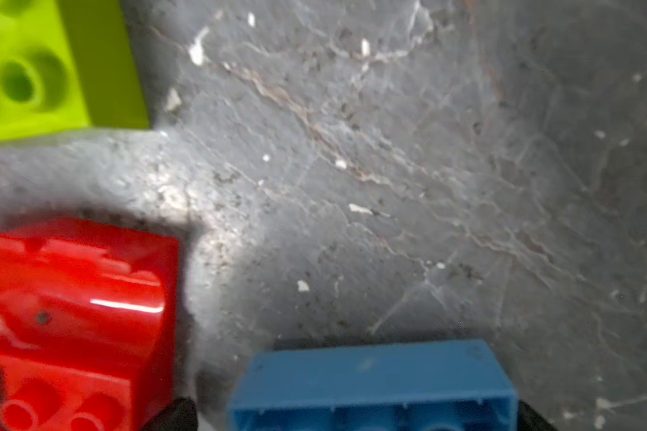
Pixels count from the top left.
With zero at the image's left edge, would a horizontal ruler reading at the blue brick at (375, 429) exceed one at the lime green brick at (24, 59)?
yes
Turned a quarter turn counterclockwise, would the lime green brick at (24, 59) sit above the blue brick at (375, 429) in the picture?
no
